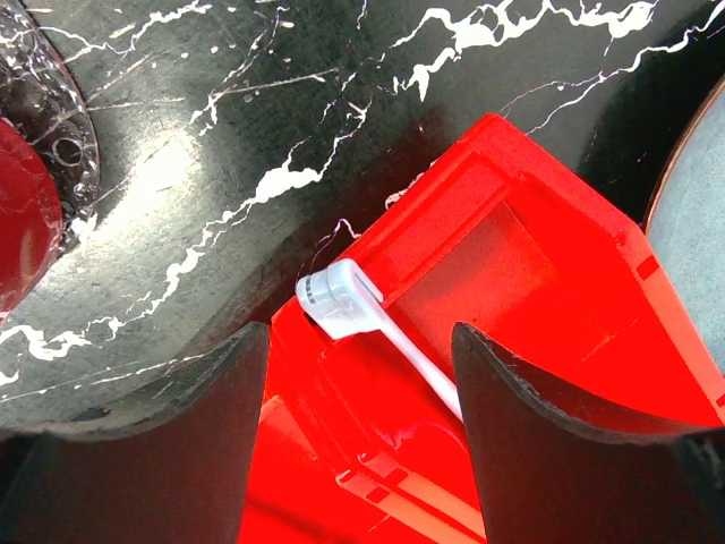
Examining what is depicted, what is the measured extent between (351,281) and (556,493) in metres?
0.093

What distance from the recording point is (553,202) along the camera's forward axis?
0.156 metres

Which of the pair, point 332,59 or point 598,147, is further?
point 598,147

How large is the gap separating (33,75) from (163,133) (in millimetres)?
43

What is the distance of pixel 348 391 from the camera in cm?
16.9

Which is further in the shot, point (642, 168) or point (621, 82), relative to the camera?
point (642, 168)

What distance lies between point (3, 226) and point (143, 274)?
0.065m

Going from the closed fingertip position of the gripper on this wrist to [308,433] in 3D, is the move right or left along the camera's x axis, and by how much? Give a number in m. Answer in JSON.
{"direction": "left", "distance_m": 0.020}

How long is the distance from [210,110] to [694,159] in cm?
21.9

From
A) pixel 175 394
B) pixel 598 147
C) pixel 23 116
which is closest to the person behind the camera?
pixel 175 394

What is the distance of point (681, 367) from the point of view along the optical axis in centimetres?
17.7

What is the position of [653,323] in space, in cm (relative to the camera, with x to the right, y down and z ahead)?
(10.8, 1.8, 16.5)

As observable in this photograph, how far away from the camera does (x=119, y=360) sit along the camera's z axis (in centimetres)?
20.4

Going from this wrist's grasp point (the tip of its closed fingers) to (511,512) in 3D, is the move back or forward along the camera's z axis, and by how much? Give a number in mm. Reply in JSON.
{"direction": "back", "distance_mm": 58}

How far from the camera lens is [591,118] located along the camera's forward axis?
203mm

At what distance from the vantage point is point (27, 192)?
141 millimetres

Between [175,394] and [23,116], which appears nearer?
[175,394]

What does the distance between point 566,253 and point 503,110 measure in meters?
0.068

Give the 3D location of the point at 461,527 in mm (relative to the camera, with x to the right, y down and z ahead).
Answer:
(40, 105, 184)

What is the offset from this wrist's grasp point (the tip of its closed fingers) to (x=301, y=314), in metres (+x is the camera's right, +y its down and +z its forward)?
(-0.024, -0.005, 0.025)

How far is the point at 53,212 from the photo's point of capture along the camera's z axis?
6.10 inches

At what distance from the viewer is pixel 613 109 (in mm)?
203

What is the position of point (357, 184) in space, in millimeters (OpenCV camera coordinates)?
(-4, -40, 193)

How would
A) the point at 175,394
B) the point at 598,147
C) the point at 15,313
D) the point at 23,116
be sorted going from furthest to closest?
the point at 598,147 → the point at 15,313 → the point at 23,116 → the point at 175,394

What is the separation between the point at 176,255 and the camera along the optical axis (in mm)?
189

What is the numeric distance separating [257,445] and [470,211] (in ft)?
0.561

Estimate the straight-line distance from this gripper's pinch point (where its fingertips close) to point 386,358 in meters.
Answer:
0.088
